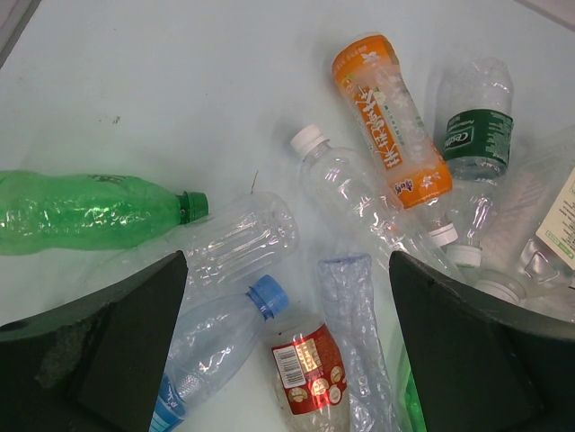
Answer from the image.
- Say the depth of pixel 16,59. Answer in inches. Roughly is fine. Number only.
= 12
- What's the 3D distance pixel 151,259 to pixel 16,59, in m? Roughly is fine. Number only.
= 0.22
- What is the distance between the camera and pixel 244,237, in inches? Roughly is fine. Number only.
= 12
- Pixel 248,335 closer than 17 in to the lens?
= yes
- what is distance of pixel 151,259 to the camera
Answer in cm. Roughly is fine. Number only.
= 28
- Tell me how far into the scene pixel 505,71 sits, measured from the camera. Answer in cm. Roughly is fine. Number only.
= 38
